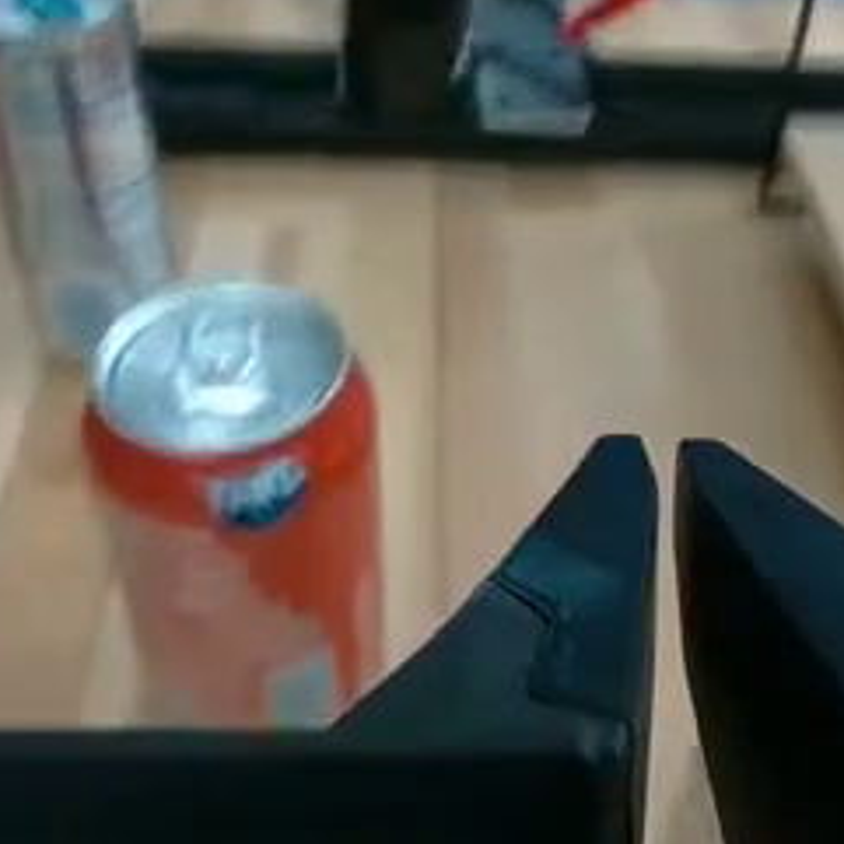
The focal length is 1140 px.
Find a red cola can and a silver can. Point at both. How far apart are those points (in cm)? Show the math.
Red cola can: at (229, 411), depth ≈ 23.8 cm
Silver can: at (43, 26), depth ≈ 32.8 cm
Difference across the image ≈ 13.1 cm
Depth difference = 32.8 - 23.8 = 9.0 cm
Distance = √(difference across the image² + depth difference²) = √(13.1² + 9.0²) = 15.9 cm
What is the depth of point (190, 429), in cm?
23.4
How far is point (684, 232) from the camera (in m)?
0.50
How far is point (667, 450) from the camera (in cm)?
40.3
